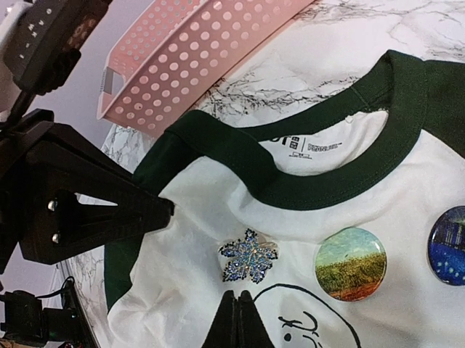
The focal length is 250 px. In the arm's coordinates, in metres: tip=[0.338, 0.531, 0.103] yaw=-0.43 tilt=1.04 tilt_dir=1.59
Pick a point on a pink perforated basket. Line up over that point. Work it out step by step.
Pink perforated basket: pixel (197, 51)
Spot straight below the gripper: (300, 291)
Offset right in the picture ≈ -0.054 m
Offset up in the picture ≈ 0.218 m
Picture right, in the arm's axes = (cos(yaw), sin(yaw)) = (cos(-0.43), sin(-0.43)) = (0.909, -0.417)
Picture up, in the arm's axes = (-sin(yaw), cos(yaw)) = (0.417, 0.909)
Move = offset right × picture right + offset up × picture up = -0.054 × (0.909, -0.417) + 0.218 × (0.417, 0.909) = (0.042, 0.221) m
Target = tip + move = (0.338, 0.531) + (0.042, 0.221) = (0.380, 0.752) m
Length of the move = √(0.042² + 0.221²) = 0.225 m
Lined up to begin with (within 0.02 m)? 0.225 ≥ 0.02, so no
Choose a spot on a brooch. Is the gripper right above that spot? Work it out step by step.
Brooch: pixel (248, 259)
Spot straight below the gripper: (300, 291)
Offset right in the picture ≈ -0.035 m
Offset up in the picture ≈ 0.025 m
Picture right, in the arm's axes = (cos(yaw), sin(yaw)) = (cos(-0.43), sin(-0.43)) = (0.909, -0.417)
Picture up, in the arm's axes = (-sin(yaw), cos(yaw)) = (0.417, 0.909)
Move = offset right × picture right + offset up × picture up = -0.035 × (0.909, -0.417) + 0.025 × (0.417, 0.909) = (-0.021, 0.037) m
Target = tip + move = (0.338, 0.531) + (-0.021, 0.037) = (0.317, 0.568) m
Length of the move = √((-0.021)² + 0.037²) = 0.043 m
Lined up (within 0.02 m)? 0.043 ≥ 0.02, so no
